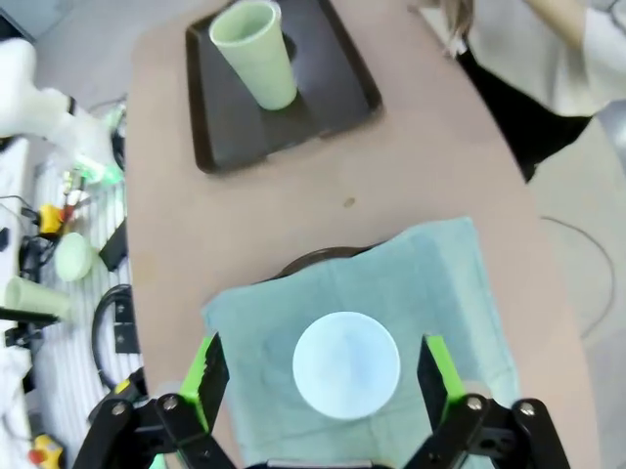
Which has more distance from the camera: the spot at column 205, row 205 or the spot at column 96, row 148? the spot at column 96, row 148
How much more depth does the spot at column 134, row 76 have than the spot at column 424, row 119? 156 millimeters
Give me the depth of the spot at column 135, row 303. 490 millimeters
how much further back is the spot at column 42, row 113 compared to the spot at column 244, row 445 138 millimeters
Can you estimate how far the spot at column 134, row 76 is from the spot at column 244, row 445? 712 millimeters
